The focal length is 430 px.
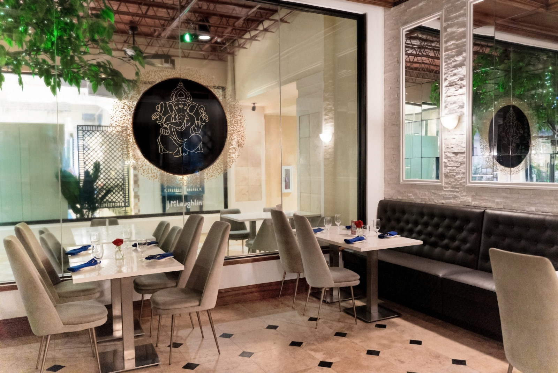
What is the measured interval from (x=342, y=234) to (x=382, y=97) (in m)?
2.04

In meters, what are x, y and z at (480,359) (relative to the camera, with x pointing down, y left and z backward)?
(1.29, -1.51, -3.21)

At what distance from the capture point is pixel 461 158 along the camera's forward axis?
4.36m

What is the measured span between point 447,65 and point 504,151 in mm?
1147

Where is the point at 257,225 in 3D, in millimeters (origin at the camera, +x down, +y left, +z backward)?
(440, 244, -4812)

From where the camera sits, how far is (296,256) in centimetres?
425

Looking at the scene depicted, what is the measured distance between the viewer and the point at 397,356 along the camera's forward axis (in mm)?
3287

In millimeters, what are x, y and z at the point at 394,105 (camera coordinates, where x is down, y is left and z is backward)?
(-983, -1412, -5227)

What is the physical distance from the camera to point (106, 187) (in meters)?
4.14

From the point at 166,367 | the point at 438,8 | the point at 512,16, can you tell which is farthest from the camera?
the point at 438,8

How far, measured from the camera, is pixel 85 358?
3.34 meters

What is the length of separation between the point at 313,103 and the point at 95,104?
2.37m

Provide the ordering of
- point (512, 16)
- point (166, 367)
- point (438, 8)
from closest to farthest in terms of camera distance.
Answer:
point (166, 367)
point (512, 16)
point (438, 8)

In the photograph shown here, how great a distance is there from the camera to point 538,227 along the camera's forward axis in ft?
11.7

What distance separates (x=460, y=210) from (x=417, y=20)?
223cm

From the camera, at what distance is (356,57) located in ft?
17.6

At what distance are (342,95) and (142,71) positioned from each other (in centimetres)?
237

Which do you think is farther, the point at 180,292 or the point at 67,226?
the point at 67,226

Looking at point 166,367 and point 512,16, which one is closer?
point 166,367

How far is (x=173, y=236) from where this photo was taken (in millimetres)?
4199

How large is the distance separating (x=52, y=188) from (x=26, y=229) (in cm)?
50

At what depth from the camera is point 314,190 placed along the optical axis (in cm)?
507

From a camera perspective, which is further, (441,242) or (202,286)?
(441,242)
